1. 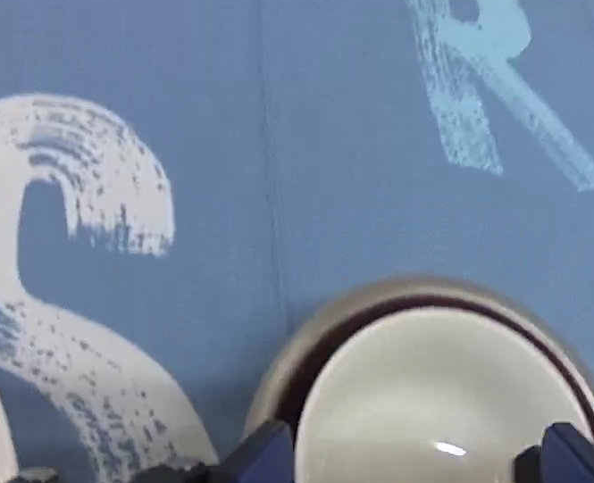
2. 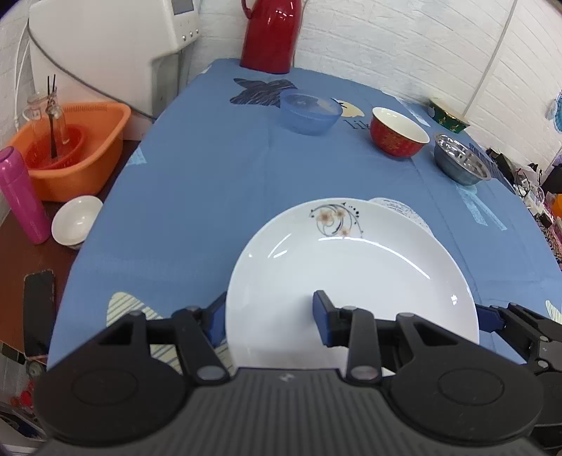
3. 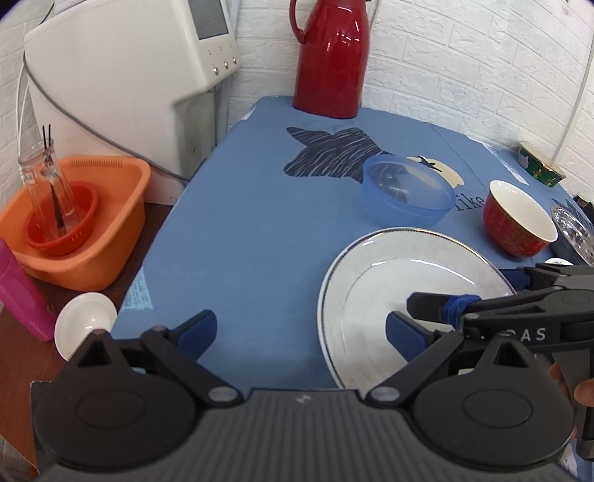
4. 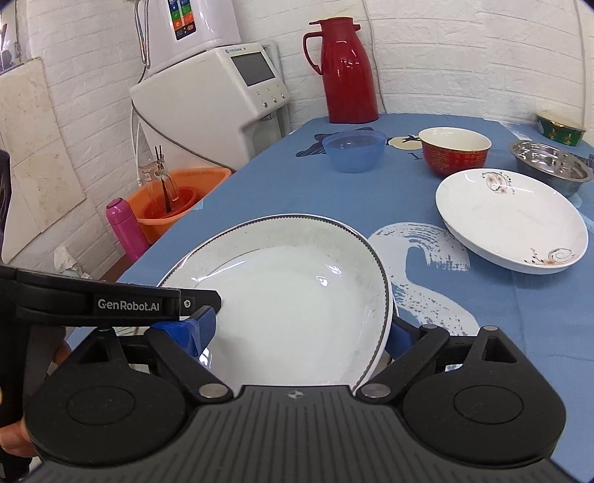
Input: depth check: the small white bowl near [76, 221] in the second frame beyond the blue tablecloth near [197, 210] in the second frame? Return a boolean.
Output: True
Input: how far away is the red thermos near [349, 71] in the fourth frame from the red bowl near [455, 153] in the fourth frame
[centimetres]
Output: 43.8 cm.
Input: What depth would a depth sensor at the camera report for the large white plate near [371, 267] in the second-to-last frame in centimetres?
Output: 19.2 cm.
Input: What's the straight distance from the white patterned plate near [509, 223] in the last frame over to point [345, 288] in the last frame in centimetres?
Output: 22.2 cm.
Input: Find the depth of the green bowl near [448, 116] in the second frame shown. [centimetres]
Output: 62.8 cm.
